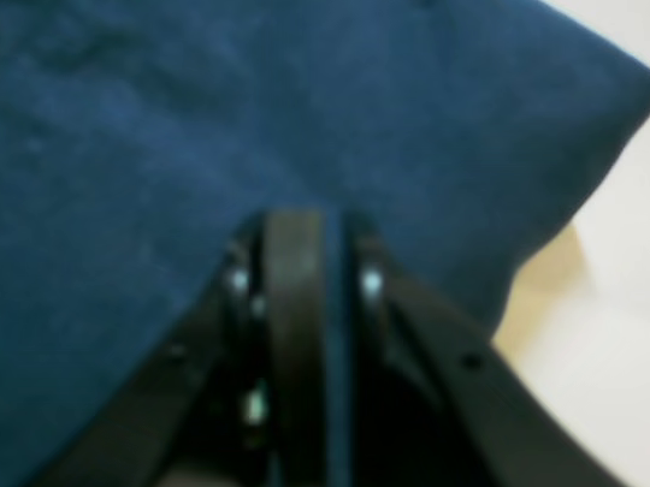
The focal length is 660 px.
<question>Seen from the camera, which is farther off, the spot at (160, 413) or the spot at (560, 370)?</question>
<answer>the spot at (560, 370)</answer>
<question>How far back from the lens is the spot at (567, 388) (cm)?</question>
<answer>around 21.5 cm</answer>
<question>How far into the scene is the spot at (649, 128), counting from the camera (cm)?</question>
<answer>around 23.7 cm</answer>
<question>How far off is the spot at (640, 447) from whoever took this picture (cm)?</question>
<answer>around 21.7 cm</answer>
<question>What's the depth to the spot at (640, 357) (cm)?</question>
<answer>around 22.3 cm</answer>
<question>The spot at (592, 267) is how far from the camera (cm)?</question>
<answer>around 22.4 cm</answer>
